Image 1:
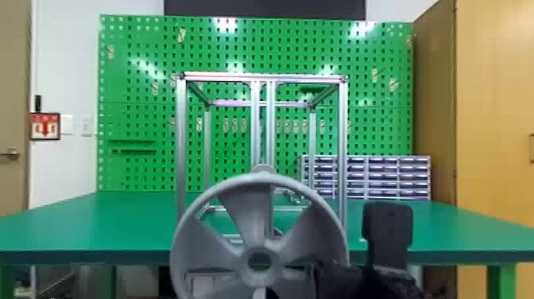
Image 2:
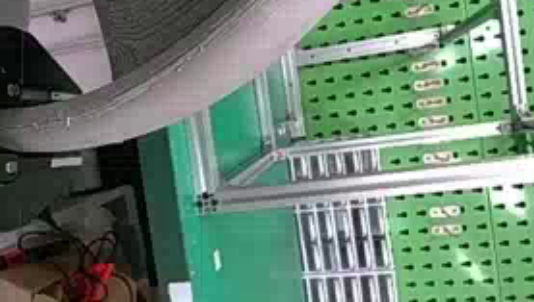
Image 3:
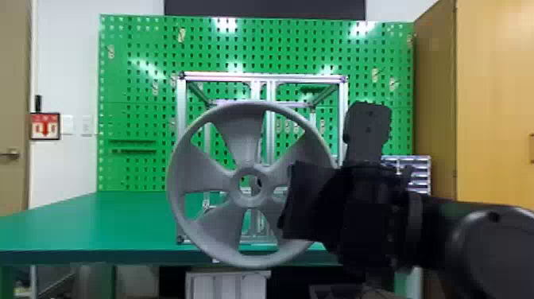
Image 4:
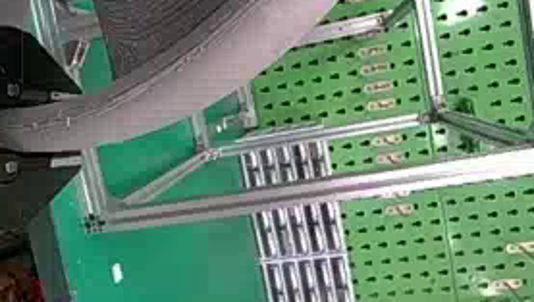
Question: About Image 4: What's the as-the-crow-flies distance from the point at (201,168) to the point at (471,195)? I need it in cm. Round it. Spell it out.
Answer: seventy-seven centimetres

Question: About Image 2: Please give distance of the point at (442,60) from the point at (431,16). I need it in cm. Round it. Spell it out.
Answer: twelve centimetres

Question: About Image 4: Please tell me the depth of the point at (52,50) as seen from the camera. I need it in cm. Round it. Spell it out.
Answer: thirty-nine centimetres

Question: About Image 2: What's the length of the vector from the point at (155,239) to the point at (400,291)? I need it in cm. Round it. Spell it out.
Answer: one hundred two centimetres

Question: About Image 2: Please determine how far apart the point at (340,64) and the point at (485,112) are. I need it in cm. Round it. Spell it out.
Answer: forty centimetres

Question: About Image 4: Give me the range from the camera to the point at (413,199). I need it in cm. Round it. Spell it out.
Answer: one hundred nineteen centimetres

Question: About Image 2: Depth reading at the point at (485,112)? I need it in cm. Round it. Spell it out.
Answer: one hundred twelve centimetres

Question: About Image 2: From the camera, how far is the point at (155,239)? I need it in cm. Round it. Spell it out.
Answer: thirty-six centimetres

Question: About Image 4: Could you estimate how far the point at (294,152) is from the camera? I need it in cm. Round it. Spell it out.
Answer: one hundred five centimetres

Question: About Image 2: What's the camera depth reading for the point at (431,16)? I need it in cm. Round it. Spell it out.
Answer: one hundred eleven centimetres

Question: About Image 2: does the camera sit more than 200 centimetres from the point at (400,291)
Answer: nope

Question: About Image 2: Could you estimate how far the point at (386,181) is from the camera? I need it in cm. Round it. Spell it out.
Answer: thirty-six centimetres

